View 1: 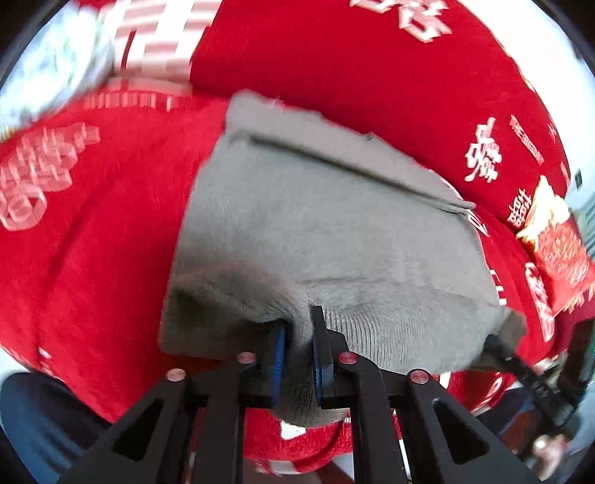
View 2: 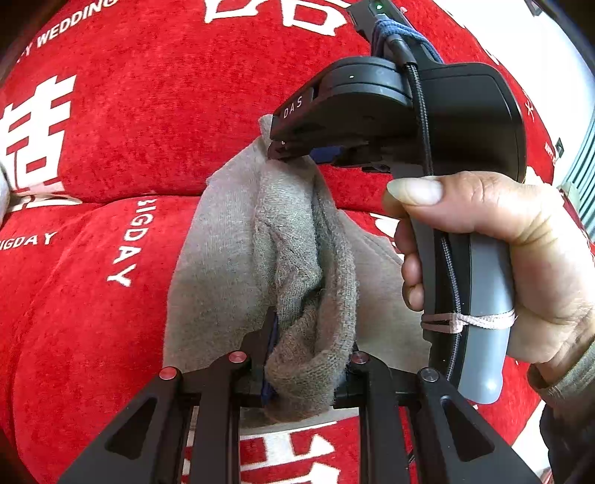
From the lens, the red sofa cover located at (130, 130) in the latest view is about 24.2 cm away.
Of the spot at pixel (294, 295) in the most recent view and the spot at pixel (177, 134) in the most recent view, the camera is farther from the spot at pixel (177, 134) in the most recent view.
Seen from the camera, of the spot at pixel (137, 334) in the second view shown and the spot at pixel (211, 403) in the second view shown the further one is the spot at pixel (137, 334) in the second view shown.
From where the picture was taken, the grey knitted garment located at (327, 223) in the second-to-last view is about 20.8 cm away.
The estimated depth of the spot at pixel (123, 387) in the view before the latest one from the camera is 9.6 cm.
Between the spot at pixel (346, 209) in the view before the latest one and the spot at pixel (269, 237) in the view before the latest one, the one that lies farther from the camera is the spot at pixel (346, 209) in the view before the latest one.
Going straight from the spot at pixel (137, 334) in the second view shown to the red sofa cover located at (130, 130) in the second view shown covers 29.2 cm.
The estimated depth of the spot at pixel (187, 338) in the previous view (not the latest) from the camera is 12.1 cm.
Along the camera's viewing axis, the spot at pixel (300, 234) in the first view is 19.0 cm out.
